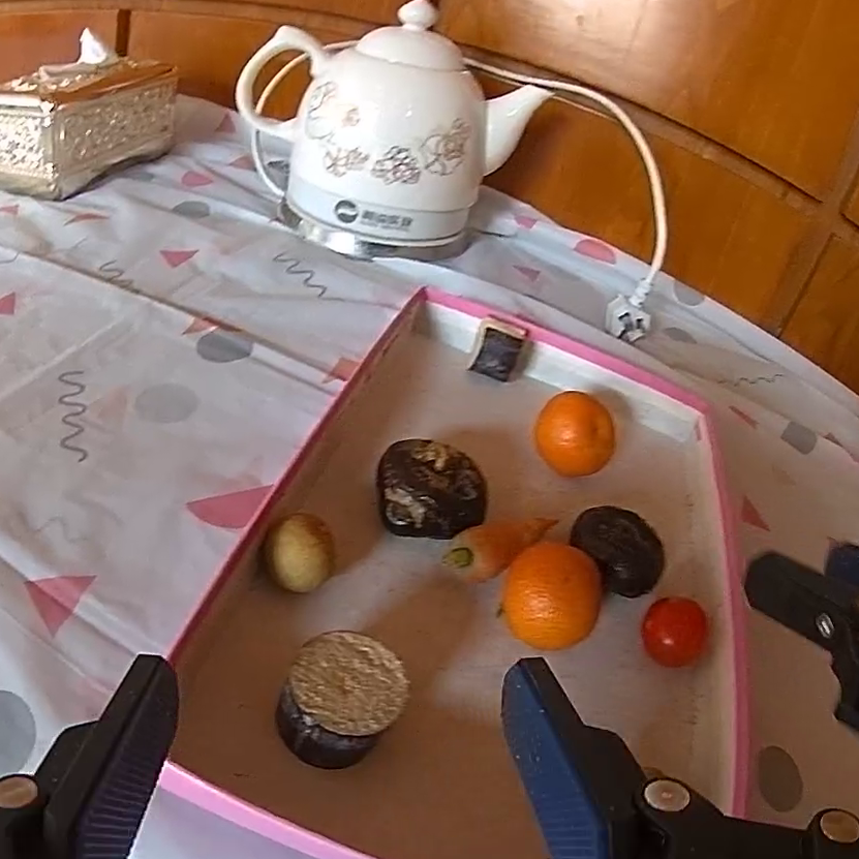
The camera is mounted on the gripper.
Is it false that the tomato at (x=673, y=625) is closer to the camera than the white floral kettle? -> no
Moving straight from the camera at a steady speed, which of the white floral kettle or the cut dark cylinder at (x=345, y=685) would be reached later? -> the white floral kettle
If this photo were mirrored by mistake, on which side of the tomato at (x=673, y=625) would the white floral kettle appear, right or left? -> right
If the image were spun a whole turn in its own plane, would the tomato at (x=673, y=625) lie to the left or right of the cut dark cylinder at (x=345, y=685)? -> right
